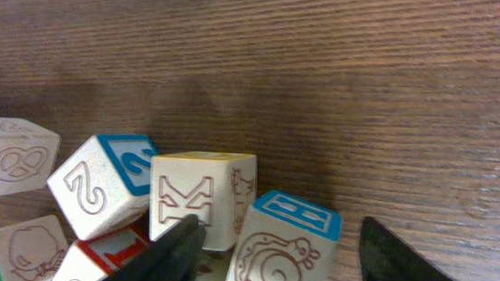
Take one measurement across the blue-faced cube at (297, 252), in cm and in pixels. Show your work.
Real span ≈ 3.0 cm
Opposite edges: (239, 234), (330, 263)
Apparent span = √((330 - 239)² + (263 - 234)²) = 96 px
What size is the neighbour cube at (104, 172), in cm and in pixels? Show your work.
Real span ≈ 3.8 cm
Opposite edges: (87, 141), (132, 221)
Apparent span = √((132 - 87)² + (221 - 141)²) = 92 px
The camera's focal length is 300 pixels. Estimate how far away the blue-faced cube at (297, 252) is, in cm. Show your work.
Distance from the camera = focal length × real span / apparent span = 300 × 3.0 / 96 = 9.4 cm
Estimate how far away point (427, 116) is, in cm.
11.2
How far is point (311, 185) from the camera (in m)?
0.122
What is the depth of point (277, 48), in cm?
12.9
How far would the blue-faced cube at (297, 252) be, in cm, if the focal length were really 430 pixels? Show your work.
Distance from the camera = focal length × real span / apparent span = 430 × 3.0 / 96 = 13.4 cm
